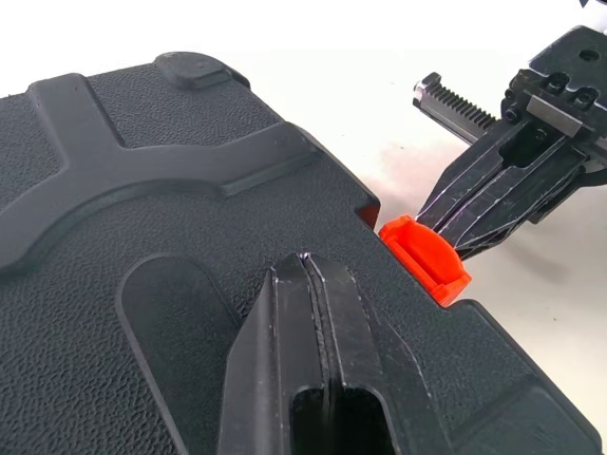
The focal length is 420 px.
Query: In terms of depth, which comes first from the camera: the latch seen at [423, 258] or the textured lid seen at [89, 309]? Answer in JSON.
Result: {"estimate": "textured lid"}
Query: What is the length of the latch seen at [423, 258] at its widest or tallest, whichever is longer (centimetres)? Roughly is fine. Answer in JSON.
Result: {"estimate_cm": 3}
